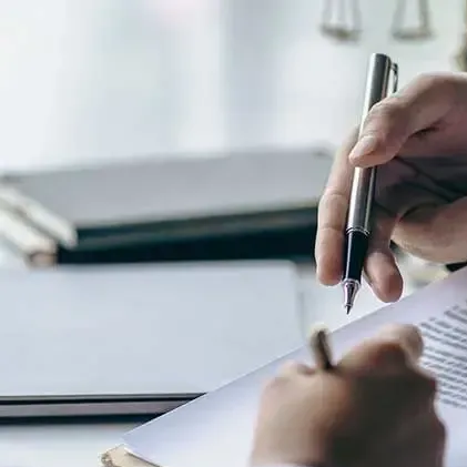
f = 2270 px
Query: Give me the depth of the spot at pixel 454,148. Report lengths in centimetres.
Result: 127.5
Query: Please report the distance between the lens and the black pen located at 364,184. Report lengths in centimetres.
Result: 120.4
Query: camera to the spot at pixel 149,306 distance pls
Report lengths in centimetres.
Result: 131.4
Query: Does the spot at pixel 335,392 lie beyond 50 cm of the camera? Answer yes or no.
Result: Yes
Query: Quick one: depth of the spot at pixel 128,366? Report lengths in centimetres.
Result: 120.6
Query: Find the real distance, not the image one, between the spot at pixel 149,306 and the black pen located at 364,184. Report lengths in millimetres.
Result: 181
